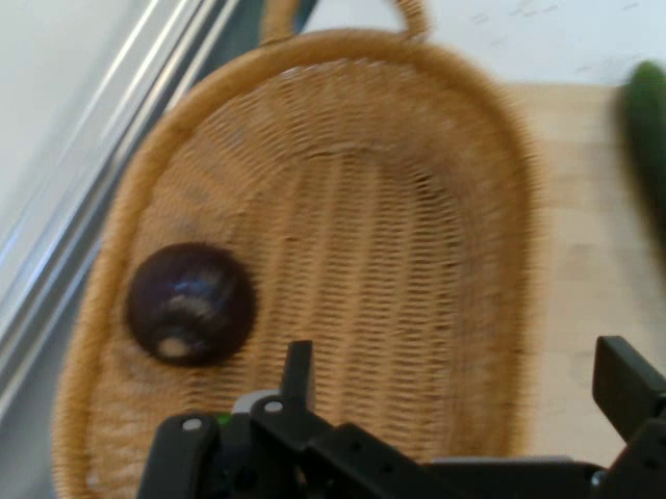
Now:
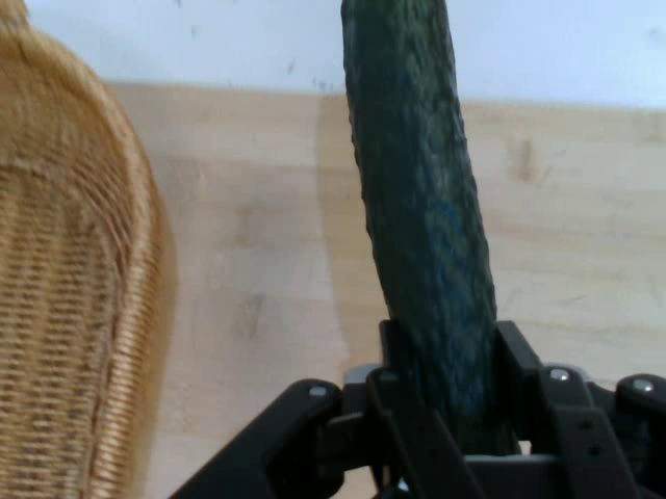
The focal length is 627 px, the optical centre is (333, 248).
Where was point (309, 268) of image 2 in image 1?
[623, 224]
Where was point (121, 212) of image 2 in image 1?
[466, 181]
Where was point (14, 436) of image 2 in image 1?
[398, 344]
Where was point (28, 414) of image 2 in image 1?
[407, 329]
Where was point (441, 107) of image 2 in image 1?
out of view
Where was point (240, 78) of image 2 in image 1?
[539, 77]
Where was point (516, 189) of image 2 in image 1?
out of view
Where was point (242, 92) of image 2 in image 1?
[547, 87]
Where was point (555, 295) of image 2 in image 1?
out of view
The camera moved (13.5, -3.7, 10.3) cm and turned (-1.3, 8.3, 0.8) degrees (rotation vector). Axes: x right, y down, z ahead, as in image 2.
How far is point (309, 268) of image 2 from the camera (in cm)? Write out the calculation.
Same point in image 1: (623, 224)
Lens distortion: small
With the camera's turn undone = (623, 224) rotated by (1.3, -8.3, -0.8) degrees = (519, 208)
Shift in x = 519 − 309 = 210 px
Pixels from centre = 519 − 333 = 186 px
Depth = (focal length × move right − pixels from centre × move ahead) / shift = (627 × 13.5 − 186 × 10.3) / 210 = (8464.5 − 1915.8) / 210 = 6548.7 / 210 = 31.2 cm
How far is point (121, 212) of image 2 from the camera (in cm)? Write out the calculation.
Same point in image 1: (466, 181)
Lens distortion: small
With the camera's turn undone = (466, 181) rotated by (1.3, -8.3, -0.8) degrees = (372, 167)
Shift in x = 372 − 121 = 251 px
Pixels from centre = 372 − 333 = 39 px
Depth = (focal length × move right − pixels from centre × move ahead) / shift = (627 × 13.5 − 39 × 10.3) / 251 = (8464.5 − 401.7) / 251 = 8062.8 / 251 = 32.1 cm
